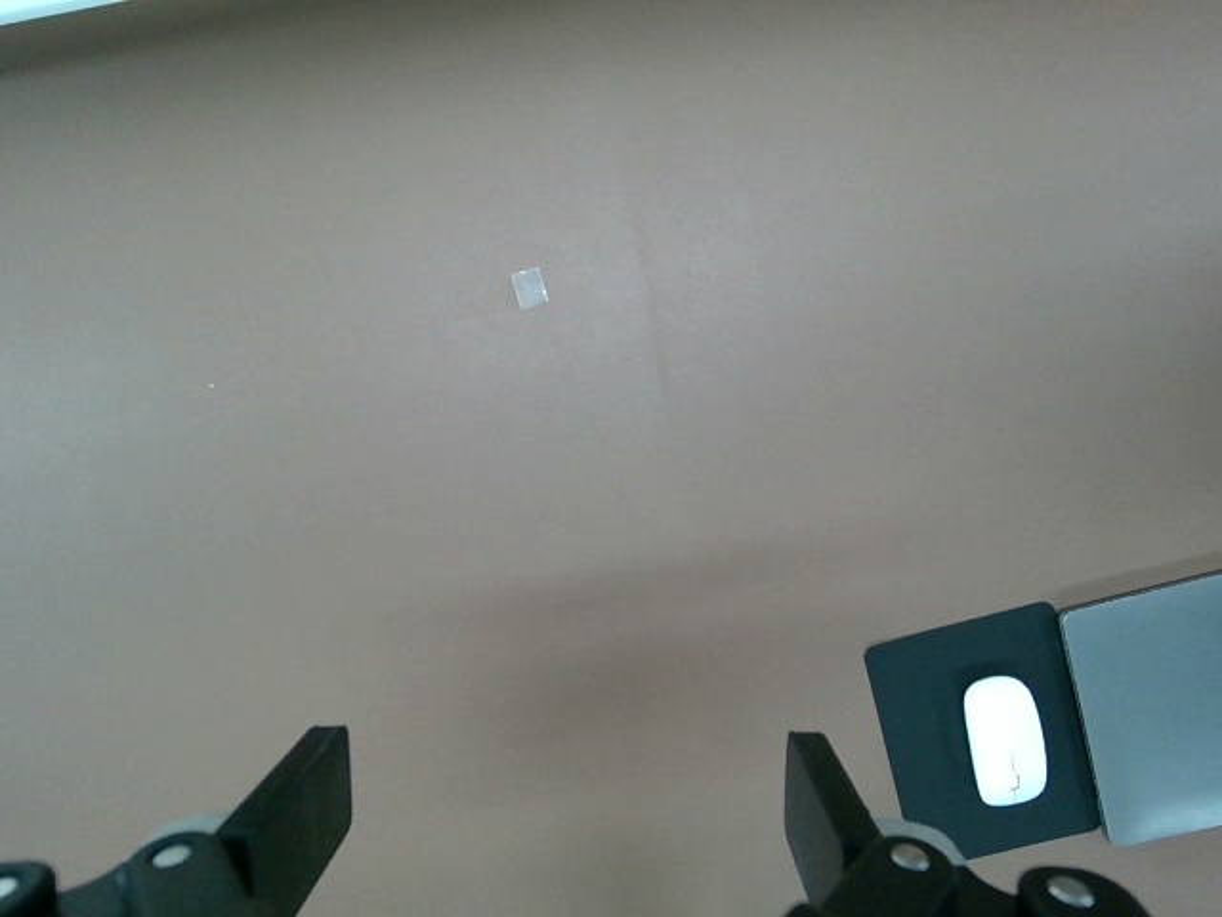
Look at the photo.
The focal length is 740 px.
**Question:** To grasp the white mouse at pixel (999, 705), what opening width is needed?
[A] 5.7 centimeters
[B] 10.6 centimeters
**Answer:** A

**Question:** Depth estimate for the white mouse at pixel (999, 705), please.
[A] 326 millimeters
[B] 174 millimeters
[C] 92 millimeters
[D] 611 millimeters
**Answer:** D

